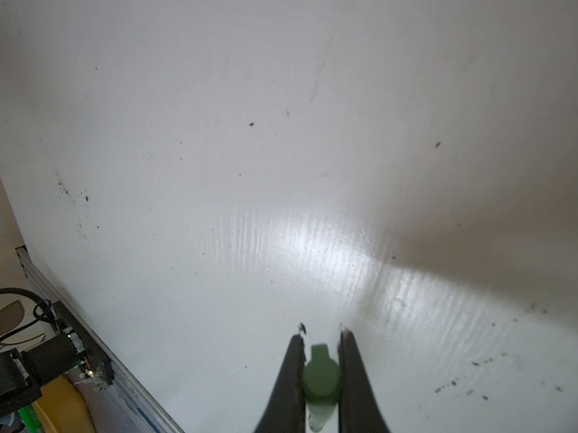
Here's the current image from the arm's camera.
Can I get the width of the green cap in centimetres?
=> 1
